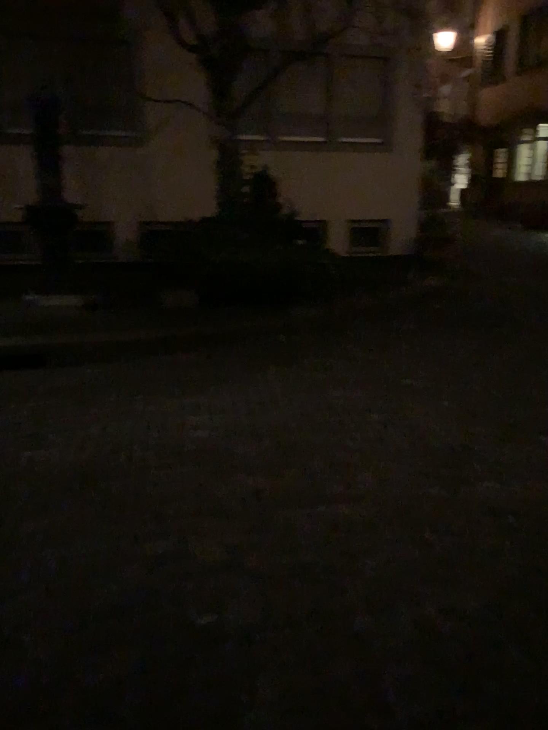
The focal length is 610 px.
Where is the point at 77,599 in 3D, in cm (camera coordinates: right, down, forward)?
(-65, 80, 201)

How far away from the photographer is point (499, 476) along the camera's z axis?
291 centimetres

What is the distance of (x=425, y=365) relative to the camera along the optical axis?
15.2 ft

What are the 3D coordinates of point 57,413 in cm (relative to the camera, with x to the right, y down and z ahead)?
(-130, 34, 366)

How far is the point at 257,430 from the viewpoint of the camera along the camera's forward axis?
135 inches

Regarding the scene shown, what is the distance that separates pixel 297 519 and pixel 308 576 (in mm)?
384

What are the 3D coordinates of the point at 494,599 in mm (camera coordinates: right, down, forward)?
(741, 812, 2035)

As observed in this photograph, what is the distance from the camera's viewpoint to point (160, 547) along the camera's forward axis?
2307 mm

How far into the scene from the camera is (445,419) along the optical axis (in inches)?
141

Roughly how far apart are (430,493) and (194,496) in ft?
3.50

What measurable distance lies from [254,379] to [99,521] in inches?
78.8

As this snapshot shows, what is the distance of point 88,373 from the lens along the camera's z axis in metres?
4.47

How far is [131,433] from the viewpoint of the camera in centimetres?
337

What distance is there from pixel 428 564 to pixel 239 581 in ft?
2.27

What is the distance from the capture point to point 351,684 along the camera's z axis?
5.54 ft

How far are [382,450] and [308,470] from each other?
1.52 ft

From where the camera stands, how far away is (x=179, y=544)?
7.64 feet
